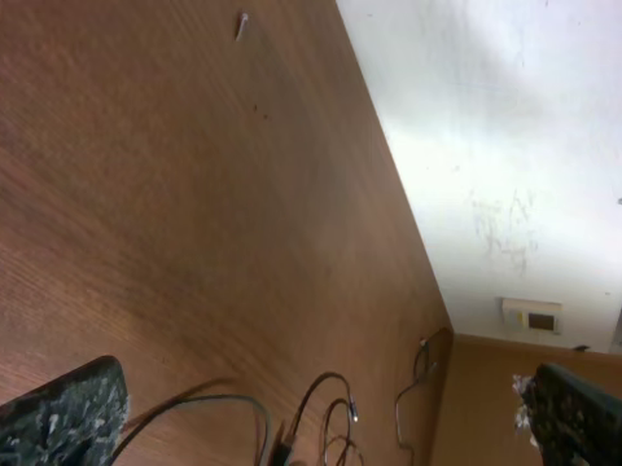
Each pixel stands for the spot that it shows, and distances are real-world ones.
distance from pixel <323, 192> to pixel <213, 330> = 21 cm
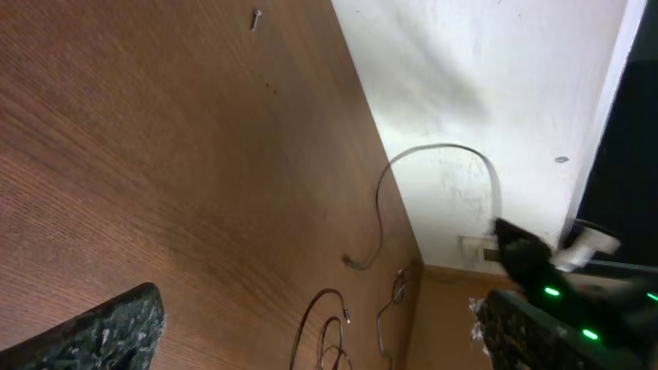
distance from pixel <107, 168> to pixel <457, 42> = 48 cm
